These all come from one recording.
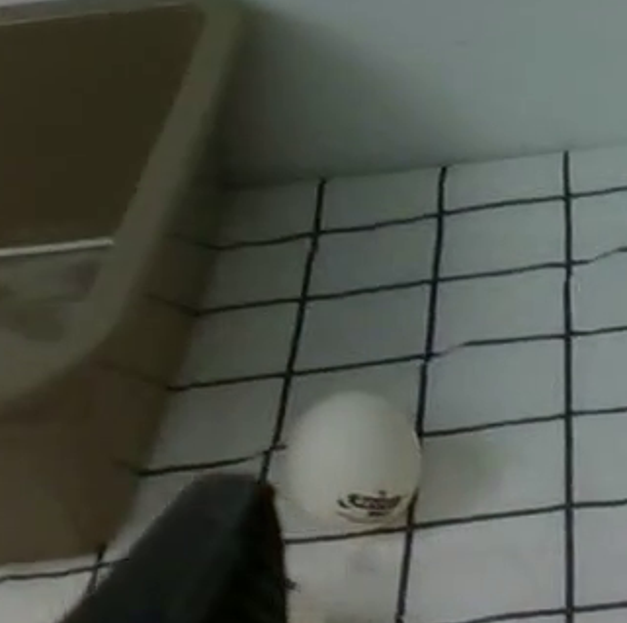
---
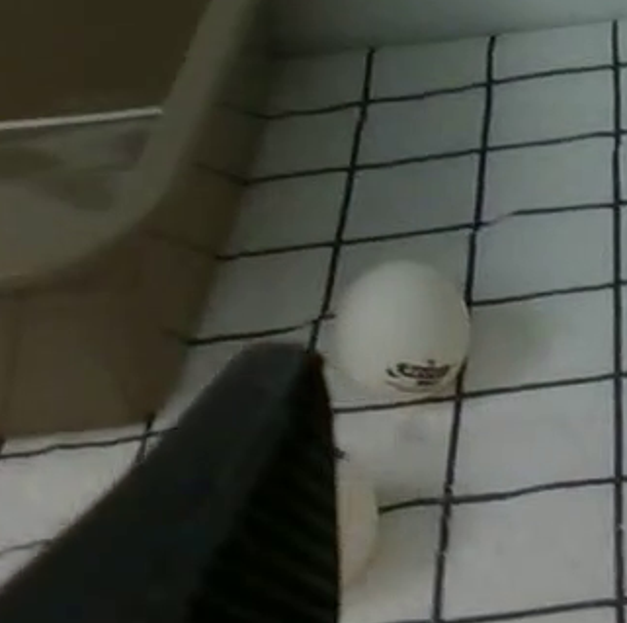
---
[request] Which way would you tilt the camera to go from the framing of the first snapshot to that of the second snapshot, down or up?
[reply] down
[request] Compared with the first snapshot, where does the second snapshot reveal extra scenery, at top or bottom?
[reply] bottom
